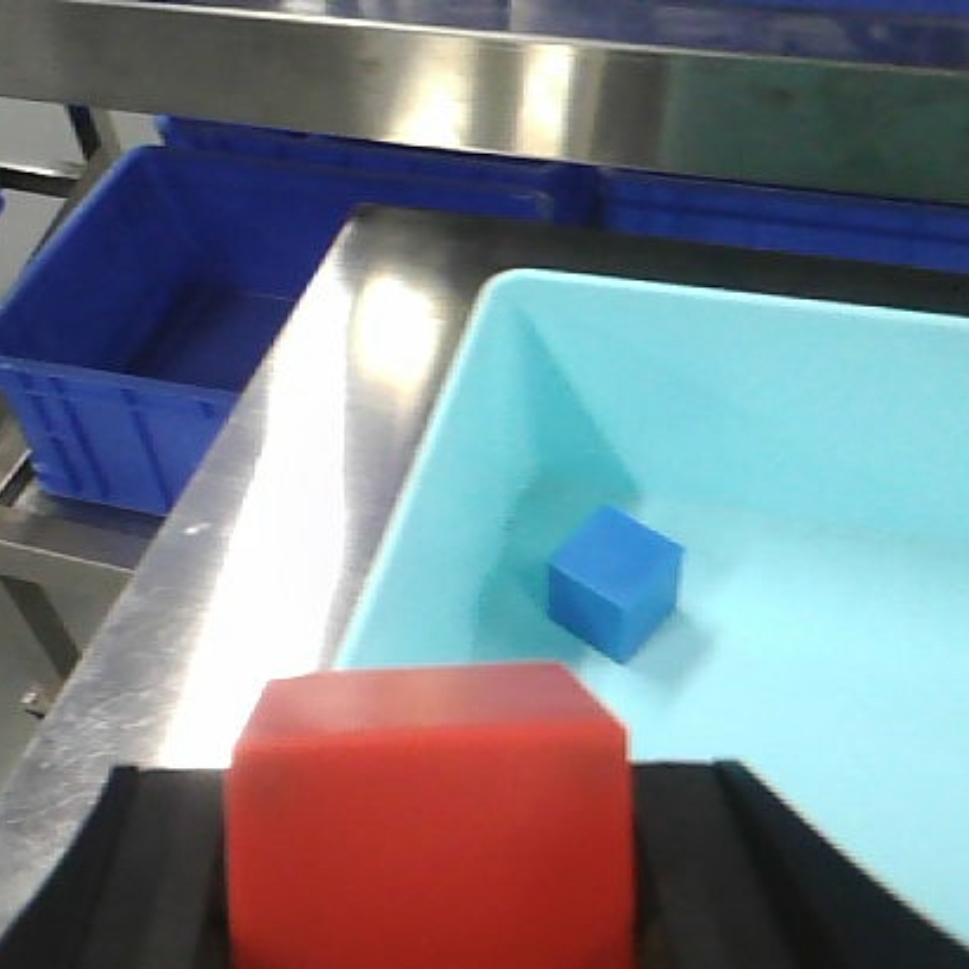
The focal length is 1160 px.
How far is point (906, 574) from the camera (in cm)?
42.4
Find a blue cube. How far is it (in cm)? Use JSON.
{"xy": [616, 581], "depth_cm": 39.1}
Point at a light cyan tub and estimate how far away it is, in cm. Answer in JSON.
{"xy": [446, 446], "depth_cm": 37.1}
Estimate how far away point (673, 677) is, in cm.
40.5
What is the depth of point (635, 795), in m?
0.109
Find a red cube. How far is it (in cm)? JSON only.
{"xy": [437, 920], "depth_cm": 9.7}
